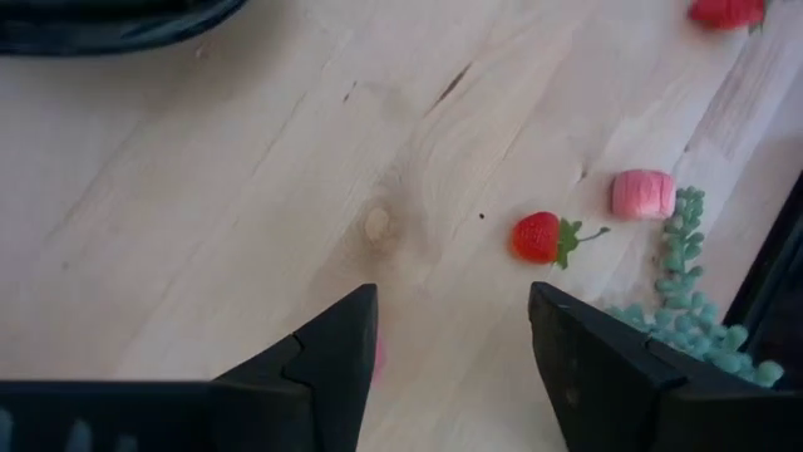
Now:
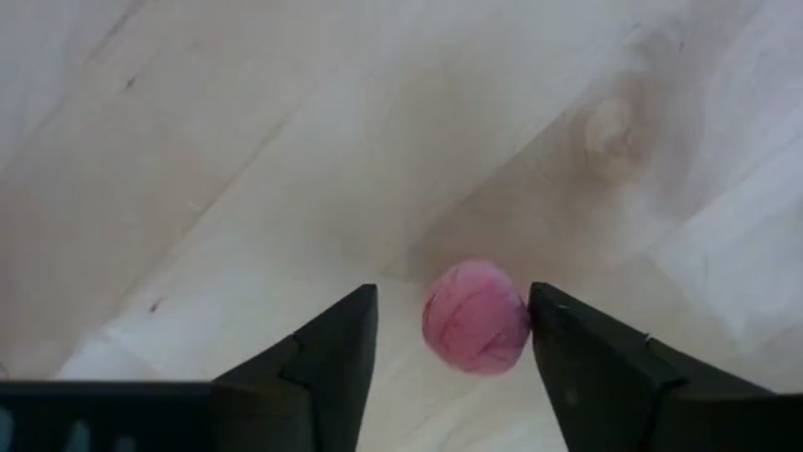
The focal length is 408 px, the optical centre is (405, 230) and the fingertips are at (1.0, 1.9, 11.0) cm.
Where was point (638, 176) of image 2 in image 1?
[402, 246]
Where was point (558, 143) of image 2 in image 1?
[354, 238]
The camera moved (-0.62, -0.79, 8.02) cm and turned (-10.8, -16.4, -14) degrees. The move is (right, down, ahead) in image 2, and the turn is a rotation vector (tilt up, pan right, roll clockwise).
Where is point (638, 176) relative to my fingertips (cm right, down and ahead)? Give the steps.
Match in image 1: (402, 246)
Lens distortion: small
Corrected for the turn = (402, 246) rotated by (10.8, 16.4, 14) degrees = (527, 182)
Disparity in x = 527 - 638 = -111 px
Pixels from centre = 527 - 405 = 122 px
Depth = (focal length * move right - pixels from centre * move ahead) / disparity = (408 * (-0.62) - 122 * 8.02) / (-111) = (-252.96 - 978.44) / (-111) = -1231.4 / (-111) = 11.1 cm
Right of the camera = (x - centre x) * depth / focal length = (638 - 405) * 11.1 / 408 = 6.3 cm
Down from the camera = (y - centre y) * depth / focal length = (176 - 230) * 11.1 / 408 = -1.5 cm
Offset = (right, down, depth) - fingertips = (6.3, -1.5, 11.1) - (1.0, 1.9, 11.0) = (5.3, -3.4, 0.1) cm
Between the fingers? no
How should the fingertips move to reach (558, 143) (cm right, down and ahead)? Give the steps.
Match in image 1: (354, 238)
Lens distortion: small
Corrected for the turn = (354, 238) rotated by (10.8, 16.4, 14) degrees = (480, 162)
Disparity in x = 480 - 558 = -78 px
Pixels from centre = 480 - 405 = 75 px
Depth = (focal length * move right - pixels from centre * move ahead) / disparity = (408 * (-0.62) - 75 * 8.02) / (-78) = (-252.96 - 601.5) / (-78) = -854.46 / (-78) = 11.0 cm
Right of the camera = (x - centre x) * depth / focal length = (558 - 405) * 11.0 / 408 = 4.1 cm
Down from the camera = (y - centre y) * depth / focal length = (143 - 230) * 11.0 / 408 = -2.3 cm
Offset = (right, down, depth) - fingertips = (4.1, -2.3, 11.0) - (1.0, 1.9, 11.0) = (3.1, -4.2, 0.0) cm
Between the fingers? no
